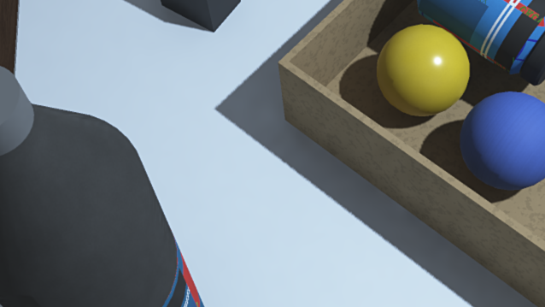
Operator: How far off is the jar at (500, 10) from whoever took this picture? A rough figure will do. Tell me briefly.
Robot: The camera is 58cm from the jar at (500, 10).
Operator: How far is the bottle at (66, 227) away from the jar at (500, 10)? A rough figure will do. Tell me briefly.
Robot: Straight line: 36cm.
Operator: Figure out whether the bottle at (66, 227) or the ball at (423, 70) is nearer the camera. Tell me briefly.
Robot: The bottle is closer to the camera.
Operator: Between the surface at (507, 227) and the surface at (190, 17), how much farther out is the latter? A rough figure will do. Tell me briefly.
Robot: It's 18cm farther away.
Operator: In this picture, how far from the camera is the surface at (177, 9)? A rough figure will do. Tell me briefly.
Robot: 71cm from the camera.
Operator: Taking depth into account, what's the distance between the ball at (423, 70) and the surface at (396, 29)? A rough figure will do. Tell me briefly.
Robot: I get 10cm.
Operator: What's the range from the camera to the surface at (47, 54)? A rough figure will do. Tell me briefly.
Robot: I'd estimate 70cm.
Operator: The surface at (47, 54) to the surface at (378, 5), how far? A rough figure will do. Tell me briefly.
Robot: My estimate is 27cm.
